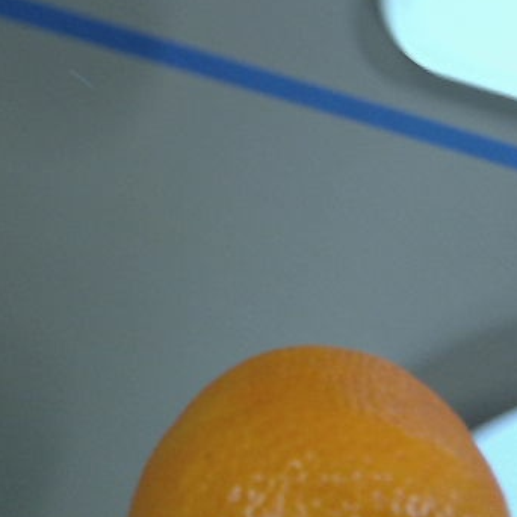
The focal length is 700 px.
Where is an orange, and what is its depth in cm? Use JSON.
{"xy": [312, 440], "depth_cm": 11.5}
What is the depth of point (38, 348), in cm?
27.9
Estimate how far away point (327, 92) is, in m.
0.281
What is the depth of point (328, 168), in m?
0.287
